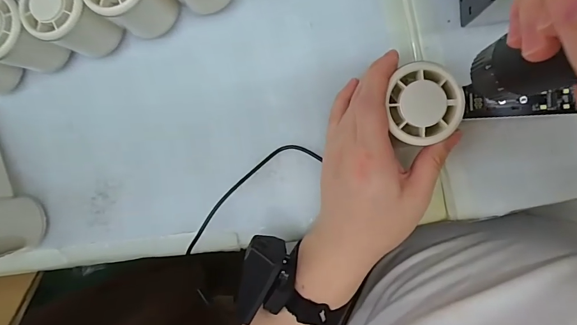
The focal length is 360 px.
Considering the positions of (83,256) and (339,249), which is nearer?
(339,249)

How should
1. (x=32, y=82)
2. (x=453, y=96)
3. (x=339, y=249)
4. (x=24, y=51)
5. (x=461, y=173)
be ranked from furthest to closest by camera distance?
(x=32, y=82) → (x=24, y=51) → (x=461, y=173) → (x=339, y=249) → (x=453, y=96)

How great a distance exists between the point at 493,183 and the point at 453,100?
10.4cm

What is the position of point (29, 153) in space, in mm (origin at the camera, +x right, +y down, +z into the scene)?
(-259, -10, 379)

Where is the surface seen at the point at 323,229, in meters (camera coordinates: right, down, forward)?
(0.029, 0.053, 0.289)

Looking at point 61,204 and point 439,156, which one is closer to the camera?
point 439,156

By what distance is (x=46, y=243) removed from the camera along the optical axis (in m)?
0.390

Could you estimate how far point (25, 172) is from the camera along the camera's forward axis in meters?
0.384

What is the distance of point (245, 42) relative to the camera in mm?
319

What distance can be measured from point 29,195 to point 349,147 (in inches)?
13.50

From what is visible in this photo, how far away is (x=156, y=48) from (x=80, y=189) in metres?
0.161

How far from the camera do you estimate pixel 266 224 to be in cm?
33.6

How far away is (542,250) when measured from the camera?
28.5 centimetres

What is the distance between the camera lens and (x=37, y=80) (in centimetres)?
37.6

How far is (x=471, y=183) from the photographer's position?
0.978ft

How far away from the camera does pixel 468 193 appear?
0.978ft

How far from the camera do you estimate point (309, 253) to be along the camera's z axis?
0.978ft

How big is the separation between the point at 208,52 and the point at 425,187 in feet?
0.709

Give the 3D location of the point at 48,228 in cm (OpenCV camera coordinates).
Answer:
(-24.4, 6.7, 38.9)

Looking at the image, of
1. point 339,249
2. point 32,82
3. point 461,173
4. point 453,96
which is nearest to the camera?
point 453,96

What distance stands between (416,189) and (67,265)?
358mm

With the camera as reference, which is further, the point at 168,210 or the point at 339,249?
the point at 168,210

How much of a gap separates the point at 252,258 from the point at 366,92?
154mm
